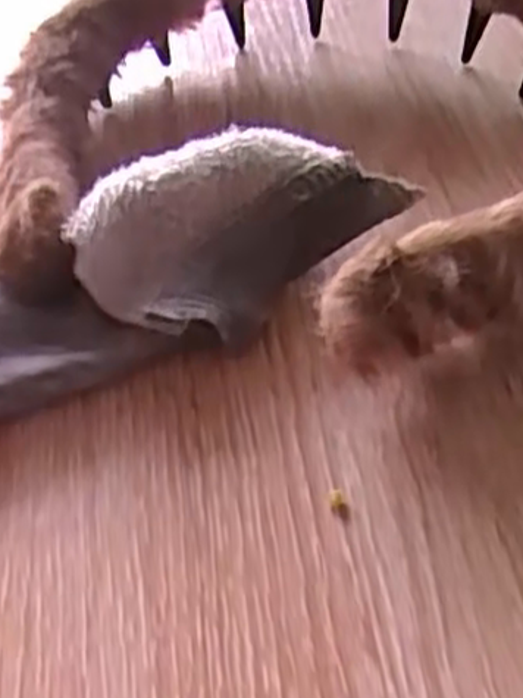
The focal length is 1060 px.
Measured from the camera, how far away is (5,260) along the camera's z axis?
211 mm

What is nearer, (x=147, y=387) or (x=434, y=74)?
(x=147, y=387)

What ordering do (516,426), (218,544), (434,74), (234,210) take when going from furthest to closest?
(434,74) → (234,210) → (516,426) → (218,544)

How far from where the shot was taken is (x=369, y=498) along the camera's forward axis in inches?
7.35

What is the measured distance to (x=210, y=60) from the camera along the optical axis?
1.050 feet

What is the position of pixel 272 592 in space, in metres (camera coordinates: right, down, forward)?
(0.002, 0.040, 0.170)

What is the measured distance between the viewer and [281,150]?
0.229 metres

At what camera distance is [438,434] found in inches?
7.82

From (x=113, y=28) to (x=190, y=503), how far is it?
0.468 ft

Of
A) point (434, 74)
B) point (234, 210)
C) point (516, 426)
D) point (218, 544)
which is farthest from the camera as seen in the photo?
point (434, 74)

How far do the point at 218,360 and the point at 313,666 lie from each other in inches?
2.74

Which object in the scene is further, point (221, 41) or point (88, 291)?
point (221, 41)

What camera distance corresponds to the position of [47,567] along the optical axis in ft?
0.571

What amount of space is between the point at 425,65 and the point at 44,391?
16.7cm

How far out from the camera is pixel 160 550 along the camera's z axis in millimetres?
177

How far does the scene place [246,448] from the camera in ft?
0.638

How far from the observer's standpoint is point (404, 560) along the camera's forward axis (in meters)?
0.176

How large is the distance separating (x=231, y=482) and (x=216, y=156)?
0.247 ft

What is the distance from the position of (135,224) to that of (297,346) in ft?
0.135

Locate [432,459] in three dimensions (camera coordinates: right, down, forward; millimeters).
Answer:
(31, 20, 194)

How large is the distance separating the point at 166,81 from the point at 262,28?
1.28 inches

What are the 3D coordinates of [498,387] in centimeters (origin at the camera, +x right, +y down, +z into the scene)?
(4.6, 0.8, 20.7)
